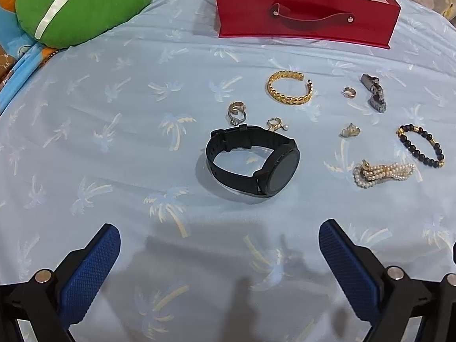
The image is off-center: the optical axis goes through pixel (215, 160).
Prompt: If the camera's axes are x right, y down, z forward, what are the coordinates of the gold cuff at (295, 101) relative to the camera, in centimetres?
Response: [9.1, -6.0, 27.1]

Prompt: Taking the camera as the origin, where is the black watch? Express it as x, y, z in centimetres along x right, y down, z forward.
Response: [4.6, 1.4, 18.3]

